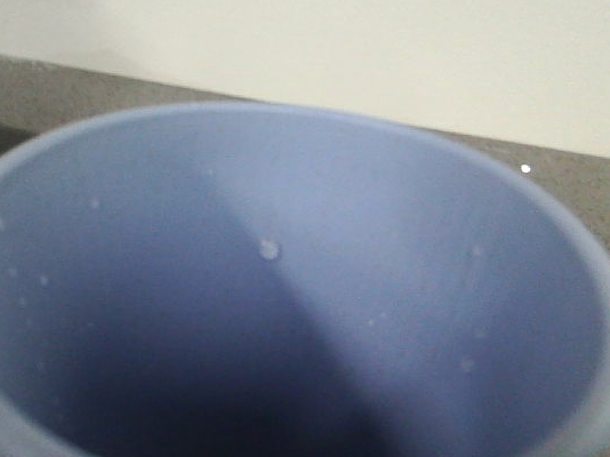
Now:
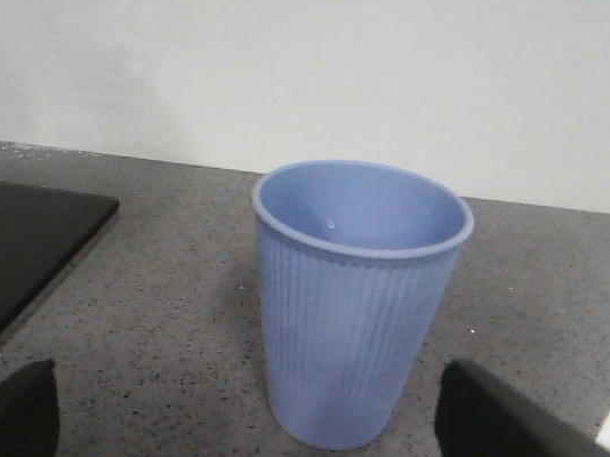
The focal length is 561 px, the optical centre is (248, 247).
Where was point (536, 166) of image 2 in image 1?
out of view
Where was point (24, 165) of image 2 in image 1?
out of view
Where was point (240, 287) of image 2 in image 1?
hidden
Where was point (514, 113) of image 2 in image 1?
out of view
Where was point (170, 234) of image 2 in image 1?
hidden
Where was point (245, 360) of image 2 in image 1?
hidden
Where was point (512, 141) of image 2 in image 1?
out of view
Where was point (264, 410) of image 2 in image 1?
out of view
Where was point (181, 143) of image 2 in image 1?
[160, 55]
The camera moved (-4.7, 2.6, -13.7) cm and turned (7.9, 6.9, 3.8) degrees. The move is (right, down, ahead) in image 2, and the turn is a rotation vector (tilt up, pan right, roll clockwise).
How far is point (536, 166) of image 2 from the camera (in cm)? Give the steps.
Same point in image 1: out of view, so can't triangulate
Estimated depth ≈ 46.1 cm
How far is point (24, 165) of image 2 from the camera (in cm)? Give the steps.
Same point in image 1: out of view, so can't triangulate
Estimated depth ≈ 49.0 cm
